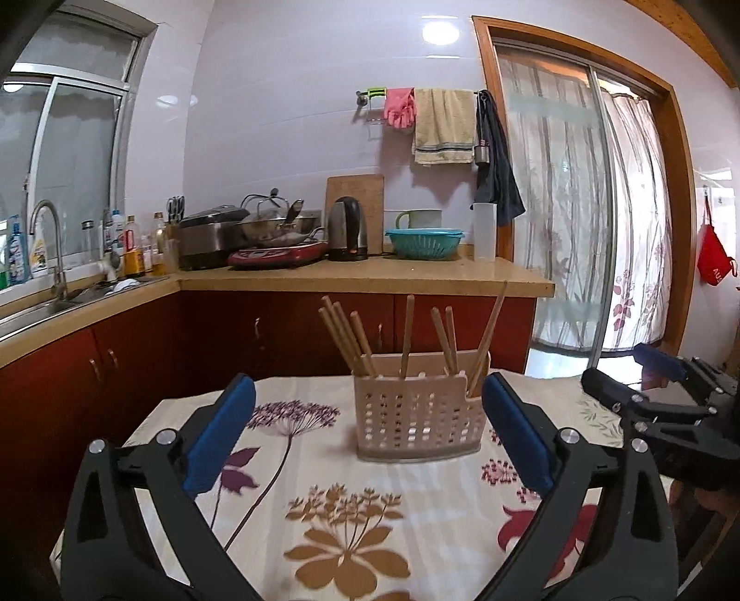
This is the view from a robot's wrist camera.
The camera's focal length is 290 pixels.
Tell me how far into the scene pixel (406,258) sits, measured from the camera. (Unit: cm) around 103.3 cm
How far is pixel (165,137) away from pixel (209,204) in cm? around 53.1 cm
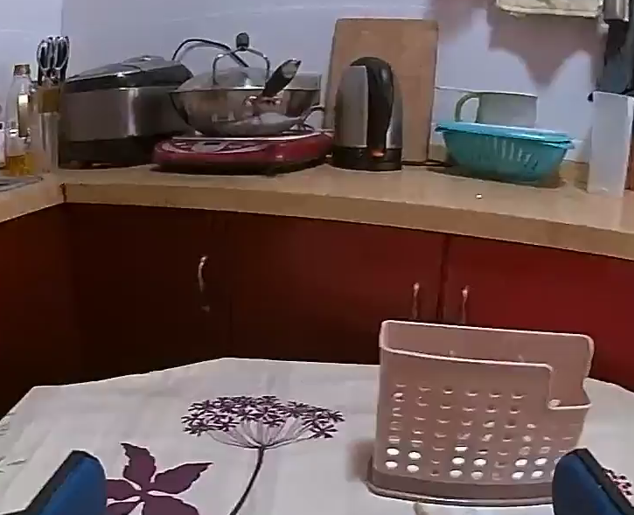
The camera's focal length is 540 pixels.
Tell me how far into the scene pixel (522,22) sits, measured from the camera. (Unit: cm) around 112.5 cm
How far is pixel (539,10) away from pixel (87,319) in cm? around 117.2 cm
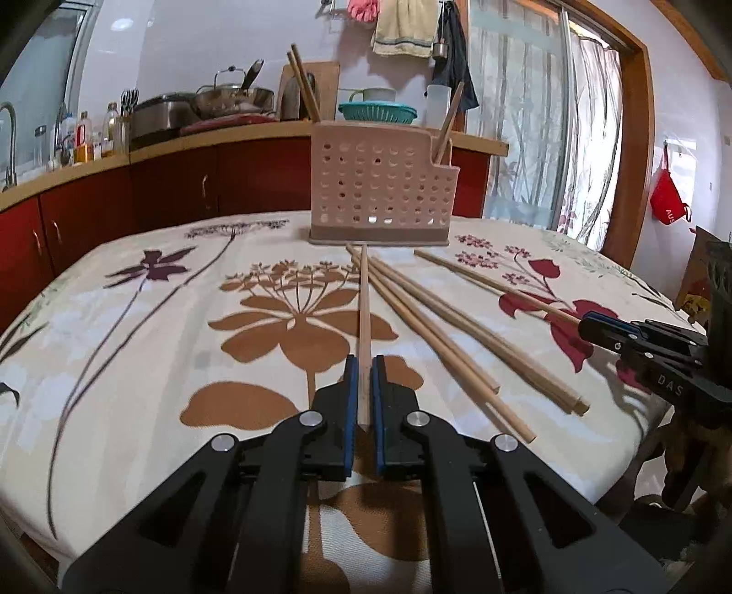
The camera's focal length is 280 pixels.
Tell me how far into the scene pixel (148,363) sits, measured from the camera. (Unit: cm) around 13.5 cm
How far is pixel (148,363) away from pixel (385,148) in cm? around 29.8 cm
